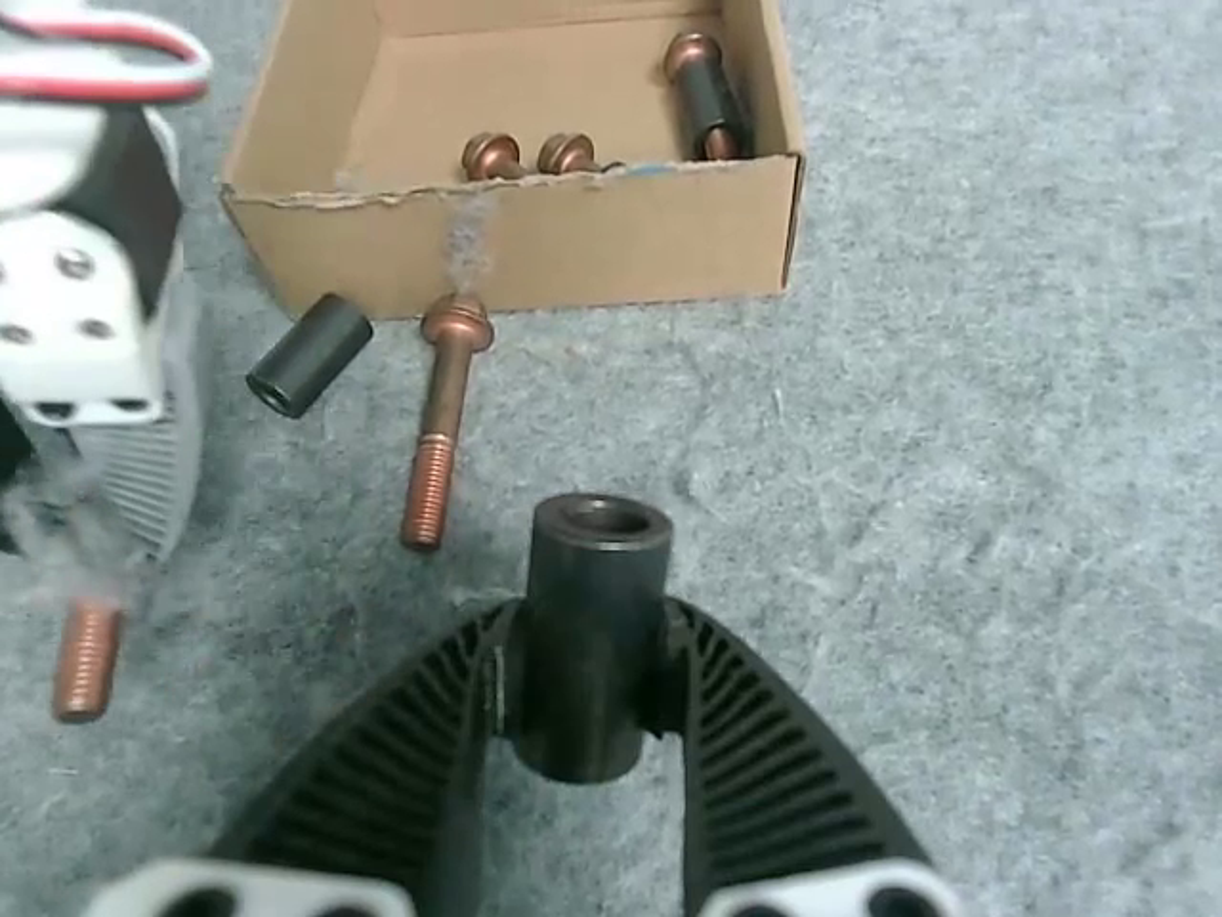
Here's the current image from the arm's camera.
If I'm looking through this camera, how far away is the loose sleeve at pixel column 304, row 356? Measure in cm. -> 23.9 cm.
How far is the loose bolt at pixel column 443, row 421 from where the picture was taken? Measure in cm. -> 23.0 cm.
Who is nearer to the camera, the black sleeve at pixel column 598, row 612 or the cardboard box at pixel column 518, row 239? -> The black sleeve.
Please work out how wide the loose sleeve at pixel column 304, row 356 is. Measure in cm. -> 1.8 cm.
